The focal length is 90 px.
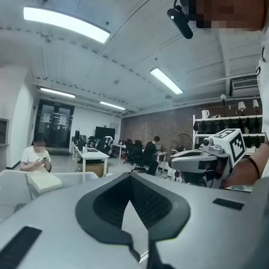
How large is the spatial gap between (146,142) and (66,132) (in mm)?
4073

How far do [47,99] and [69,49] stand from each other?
11.515ft

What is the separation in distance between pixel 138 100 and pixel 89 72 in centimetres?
235.8

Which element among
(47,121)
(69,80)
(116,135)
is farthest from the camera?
(116,135)

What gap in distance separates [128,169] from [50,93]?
14.659 feet

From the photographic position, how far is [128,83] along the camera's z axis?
2.672 m

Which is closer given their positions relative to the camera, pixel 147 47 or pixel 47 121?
pixel 147 47

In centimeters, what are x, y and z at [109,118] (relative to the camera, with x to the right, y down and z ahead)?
(-147.1, -91.2, 536.7)

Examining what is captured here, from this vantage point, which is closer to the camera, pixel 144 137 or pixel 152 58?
pixel 152 58

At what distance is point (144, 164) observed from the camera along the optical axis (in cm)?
326.0

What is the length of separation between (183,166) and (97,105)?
4.728 meters

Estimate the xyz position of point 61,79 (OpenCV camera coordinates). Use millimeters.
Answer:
(-2348, -1752, 2250)

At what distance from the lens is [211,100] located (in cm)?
260.4

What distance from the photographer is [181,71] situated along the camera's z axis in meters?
1.881

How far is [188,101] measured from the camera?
3.198 meters

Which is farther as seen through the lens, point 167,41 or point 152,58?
point 152,58

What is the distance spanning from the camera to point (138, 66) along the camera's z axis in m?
1.875

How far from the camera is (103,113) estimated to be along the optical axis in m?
5.160

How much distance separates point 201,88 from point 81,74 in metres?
3.679

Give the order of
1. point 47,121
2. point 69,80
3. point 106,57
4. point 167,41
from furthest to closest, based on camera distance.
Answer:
1. point 47,121
2. point 69,80
3. point 106,57
4. point 167,41

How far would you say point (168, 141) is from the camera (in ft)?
11.822

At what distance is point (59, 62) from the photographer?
5.006ft

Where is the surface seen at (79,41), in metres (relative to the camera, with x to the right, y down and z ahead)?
(-1.002, -1.702, 1.093)
